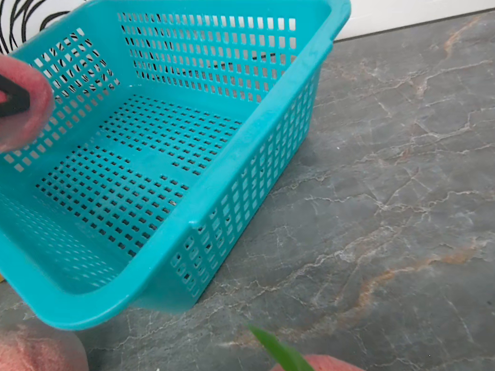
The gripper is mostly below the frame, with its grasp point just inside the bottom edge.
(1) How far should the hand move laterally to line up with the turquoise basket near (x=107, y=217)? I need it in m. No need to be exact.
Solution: Left: 0.13 meters
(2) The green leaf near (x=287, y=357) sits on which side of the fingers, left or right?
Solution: Right
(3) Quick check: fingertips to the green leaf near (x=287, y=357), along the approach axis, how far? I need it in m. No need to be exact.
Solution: 0.02 meters
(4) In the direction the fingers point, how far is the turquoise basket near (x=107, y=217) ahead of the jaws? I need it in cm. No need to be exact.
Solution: 20 centimeters
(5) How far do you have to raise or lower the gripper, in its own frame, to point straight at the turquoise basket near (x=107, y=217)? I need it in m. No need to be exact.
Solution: Down: 0.08 meters
